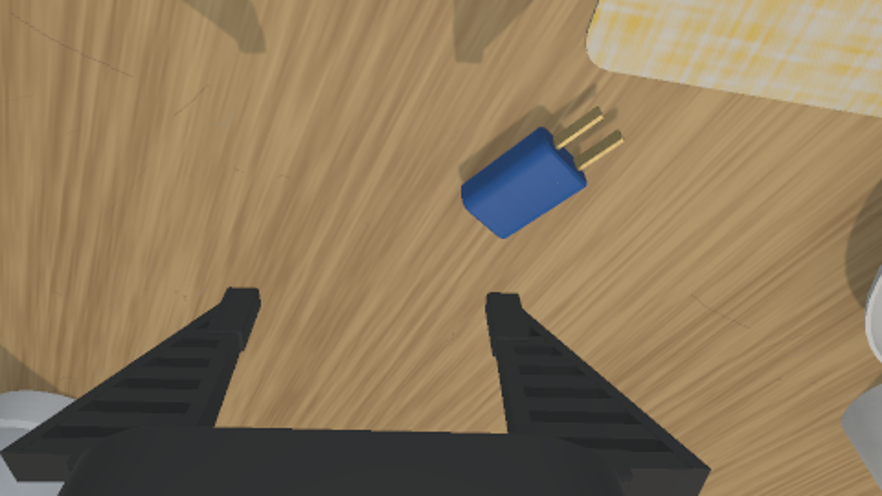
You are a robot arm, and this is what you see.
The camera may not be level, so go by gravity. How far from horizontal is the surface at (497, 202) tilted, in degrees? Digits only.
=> 2
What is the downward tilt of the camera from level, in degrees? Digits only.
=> 47
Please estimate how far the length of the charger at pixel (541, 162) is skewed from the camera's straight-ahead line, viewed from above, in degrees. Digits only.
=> 47
